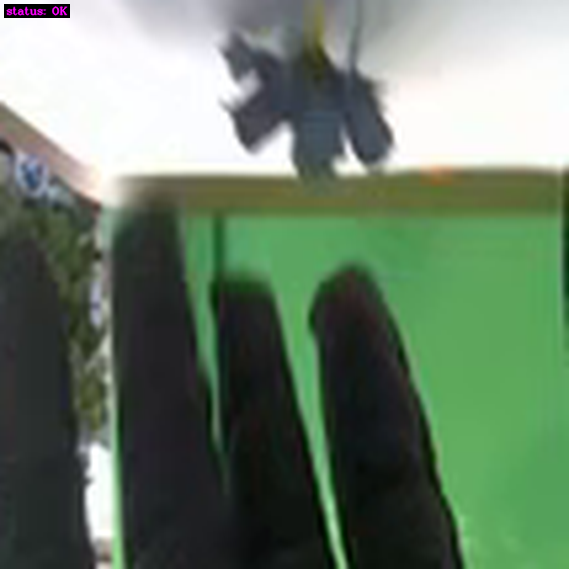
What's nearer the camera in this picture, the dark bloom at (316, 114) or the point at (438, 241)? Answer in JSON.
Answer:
{"result": "dark bloom at (316, 114)"}
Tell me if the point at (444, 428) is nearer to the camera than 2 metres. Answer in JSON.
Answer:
{"result": true}
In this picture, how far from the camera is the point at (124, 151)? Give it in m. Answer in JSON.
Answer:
{"result_m": 0.25}
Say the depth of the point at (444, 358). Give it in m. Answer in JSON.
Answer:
{"result_m": 1.08}
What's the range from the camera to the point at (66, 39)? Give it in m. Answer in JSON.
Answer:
{"result_m": 0.18}
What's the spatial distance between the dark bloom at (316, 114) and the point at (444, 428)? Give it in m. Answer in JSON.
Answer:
{"result_m": 0.98}
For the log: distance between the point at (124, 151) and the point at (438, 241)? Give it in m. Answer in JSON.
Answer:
{"result_m": 0.90}
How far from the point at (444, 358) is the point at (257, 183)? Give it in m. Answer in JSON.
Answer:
{"result_m": 0.85}
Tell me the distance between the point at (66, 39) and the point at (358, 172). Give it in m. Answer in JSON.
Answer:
{"result_m": 0.13}
